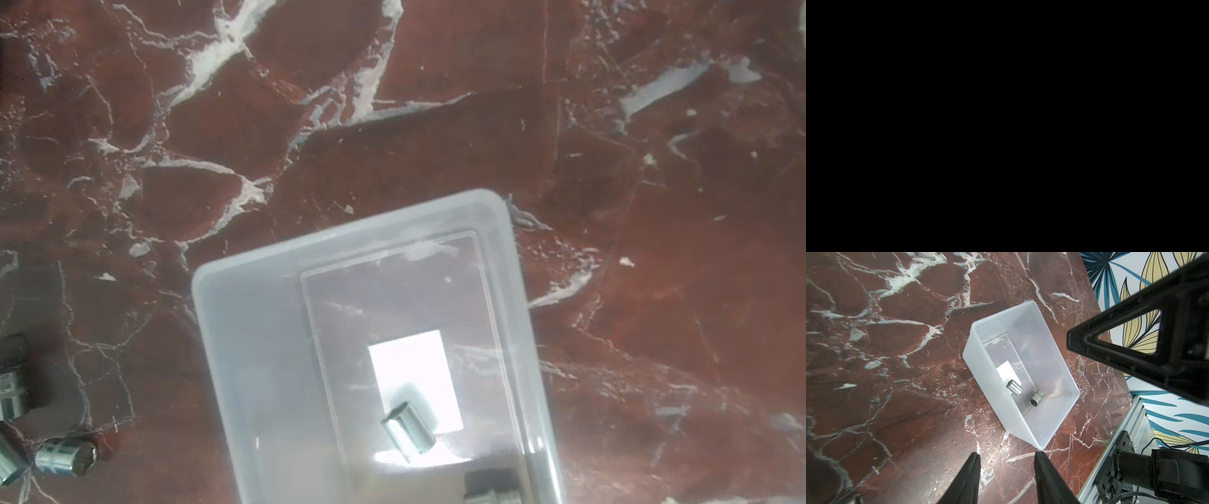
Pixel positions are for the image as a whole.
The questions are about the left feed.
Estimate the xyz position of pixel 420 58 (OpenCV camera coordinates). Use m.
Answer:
(0.007, -0.081, 0.209)

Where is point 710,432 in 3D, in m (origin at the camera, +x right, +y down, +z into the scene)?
(0.130, 0.072, 0.195)

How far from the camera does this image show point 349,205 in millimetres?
217

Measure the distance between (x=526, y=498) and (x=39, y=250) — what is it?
29.3 cm

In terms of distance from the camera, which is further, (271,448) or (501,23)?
(501,23)

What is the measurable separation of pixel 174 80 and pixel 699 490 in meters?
0.305

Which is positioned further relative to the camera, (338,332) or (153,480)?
(153,480)

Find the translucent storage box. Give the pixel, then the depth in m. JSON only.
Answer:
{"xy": [235, 378], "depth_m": 0.160}

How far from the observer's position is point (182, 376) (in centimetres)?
23.8

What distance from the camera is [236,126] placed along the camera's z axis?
0.226m

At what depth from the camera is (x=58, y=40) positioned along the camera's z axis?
0.242 metres

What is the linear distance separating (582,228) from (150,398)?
240 millimetres

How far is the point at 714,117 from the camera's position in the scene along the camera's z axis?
0.191m

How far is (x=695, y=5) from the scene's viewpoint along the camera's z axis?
0.190 metres

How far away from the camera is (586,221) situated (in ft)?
0.657

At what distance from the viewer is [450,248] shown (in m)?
0.209

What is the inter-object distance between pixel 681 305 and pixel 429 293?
10.5 cm
